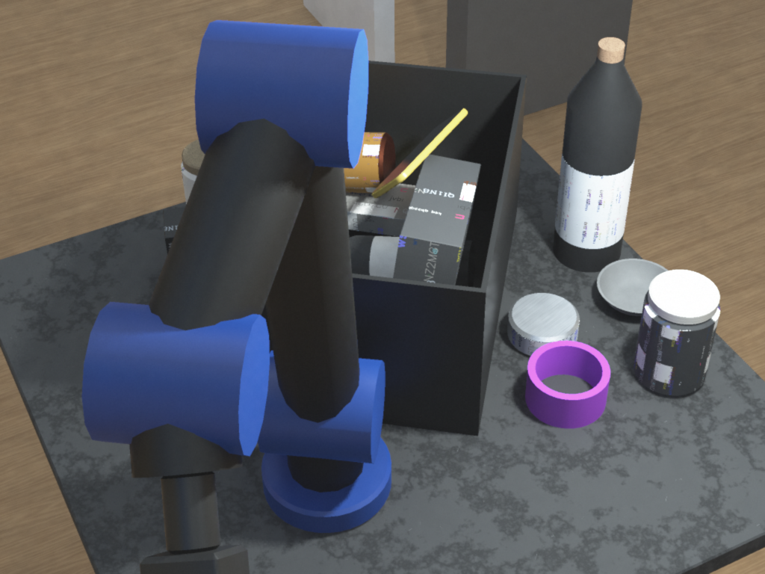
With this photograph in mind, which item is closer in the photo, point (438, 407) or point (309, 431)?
point (309, 431)

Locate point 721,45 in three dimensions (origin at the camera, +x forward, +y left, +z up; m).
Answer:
(3.365, -0.856, 0.610)

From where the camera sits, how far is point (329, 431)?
4.329ft

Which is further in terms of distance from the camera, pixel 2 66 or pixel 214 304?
pixel 2 66

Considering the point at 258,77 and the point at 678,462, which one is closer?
the point at 258,77

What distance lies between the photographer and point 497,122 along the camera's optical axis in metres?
1.69

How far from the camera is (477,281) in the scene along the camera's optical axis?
168.6 centimetres

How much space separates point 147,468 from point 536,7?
218.8cm

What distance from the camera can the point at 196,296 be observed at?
3.184 ft

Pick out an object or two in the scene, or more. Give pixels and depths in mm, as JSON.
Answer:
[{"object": "bowl", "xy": [627, 283], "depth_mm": 1677}, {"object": "can", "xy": [541, 321], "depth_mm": 1585}]

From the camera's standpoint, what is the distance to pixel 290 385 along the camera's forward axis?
1284 millimetres

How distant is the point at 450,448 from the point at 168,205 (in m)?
1.57

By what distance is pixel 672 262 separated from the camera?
9.055 ft

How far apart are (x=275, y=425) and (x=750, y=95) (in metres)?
2.20

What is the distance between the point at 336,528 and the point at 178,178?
5.641 ft

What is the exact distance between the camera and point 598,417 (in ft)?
4.98

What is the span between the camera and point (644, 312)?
149.7 centimetres

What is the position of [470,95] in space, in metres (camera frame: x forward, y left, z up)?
(1.668, -0.110, 0.240)
